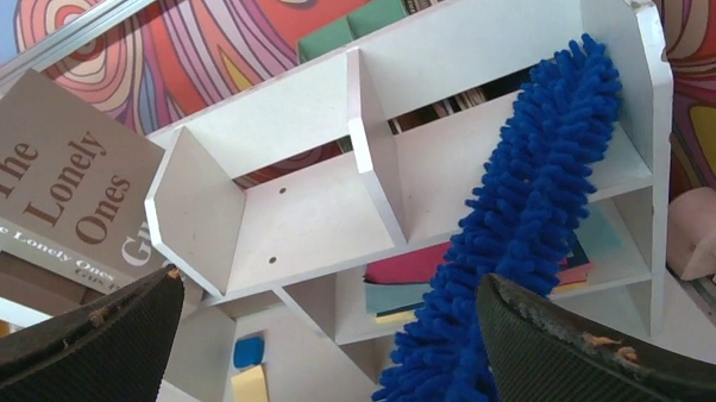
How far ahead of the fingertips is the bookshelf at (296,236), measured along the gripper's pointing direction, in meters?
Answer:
Approximately 0.205 meters
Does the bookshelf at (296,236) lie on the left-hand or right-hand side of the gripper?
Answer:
Left
